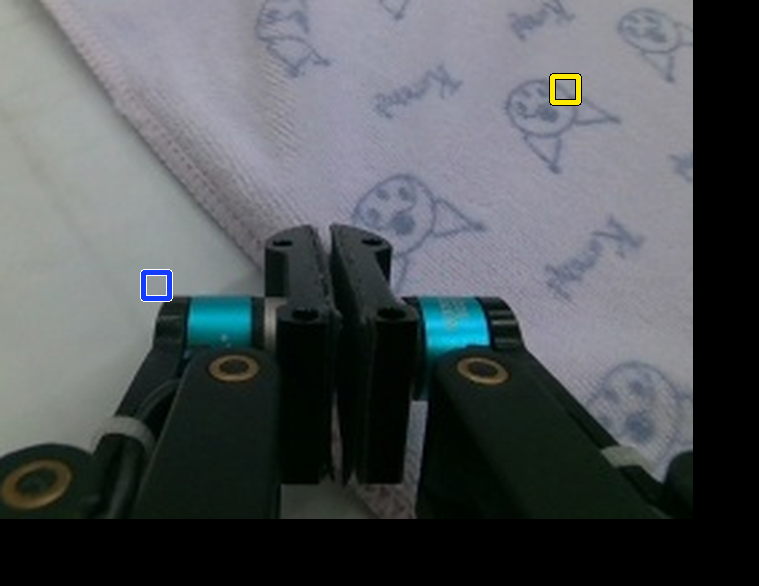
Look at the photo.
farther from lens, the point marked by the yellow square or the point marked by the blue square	the point marked by the yellow square
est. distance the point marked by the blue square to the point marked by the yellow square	12.2cm
